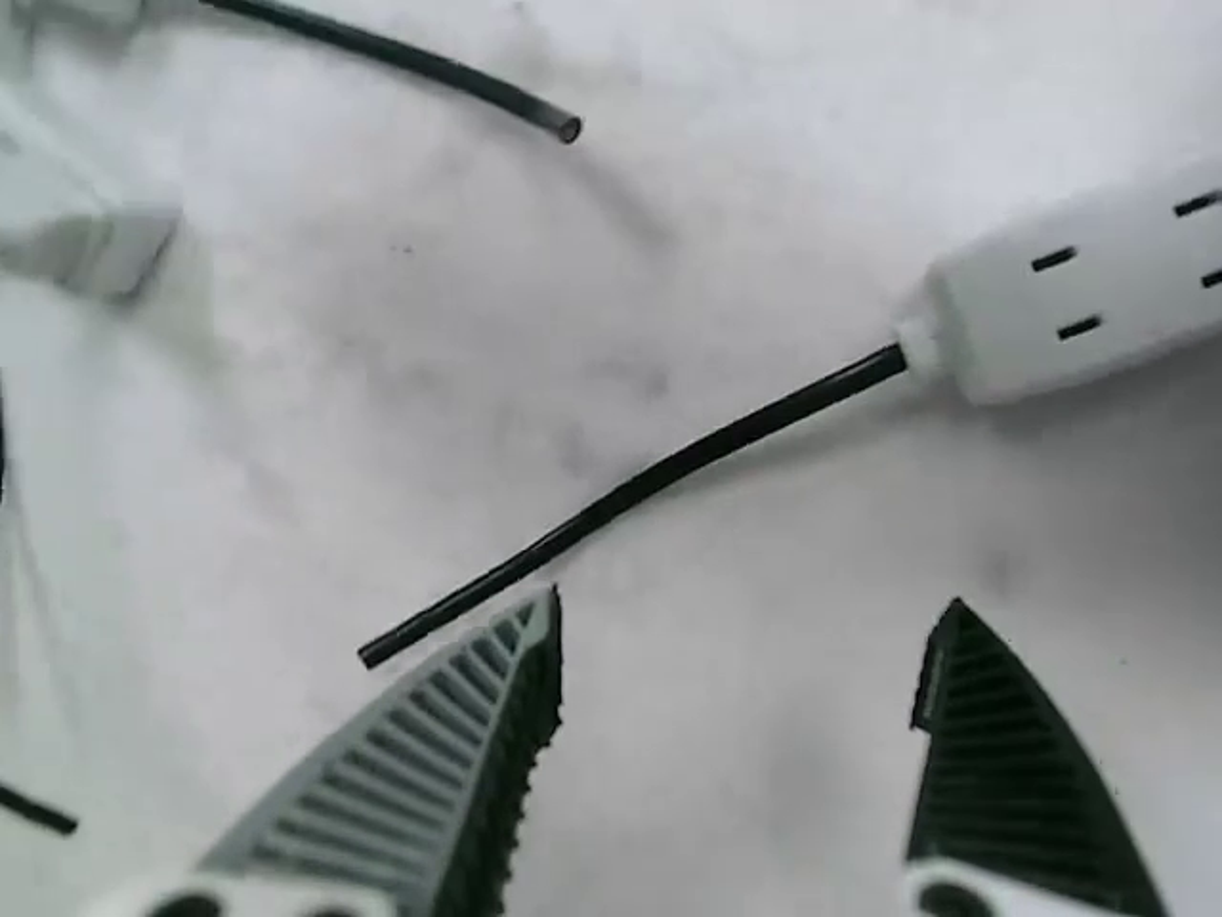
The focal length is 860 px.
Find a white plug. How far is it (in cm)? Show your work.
Pixel: (1093, 287)
Edges: (1046, 212), (1103, 374)
Apparent size = √((1103 - 1046)² + (374 - 212)²) = 172 px
Real size ≈ 2.7 cm
Distance = focal length · real size / apparent size = 860 · 2.7 / 172 = 13.5 cm
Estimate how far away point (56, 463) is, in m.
0.25
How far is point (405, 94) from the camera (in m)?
0.20
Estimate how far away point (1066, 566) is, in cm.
16.4
